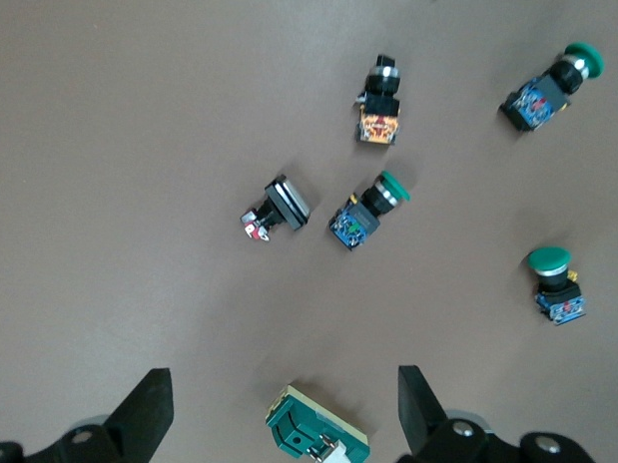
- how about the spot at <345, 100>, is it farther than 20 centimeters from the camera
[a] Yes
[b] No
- a
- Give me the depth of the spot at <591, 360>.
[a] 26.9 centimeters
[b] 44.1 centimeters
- b
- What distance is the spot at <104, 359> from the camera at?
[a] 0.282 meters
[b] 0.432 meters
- b
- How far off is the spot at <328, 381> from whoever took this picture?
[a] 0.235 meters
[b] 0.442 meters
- b
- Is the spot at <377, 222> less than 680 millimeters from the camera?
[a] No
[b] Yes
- b
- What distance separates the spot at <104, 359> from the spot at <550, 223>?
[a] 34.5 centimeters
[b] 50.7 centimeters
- b
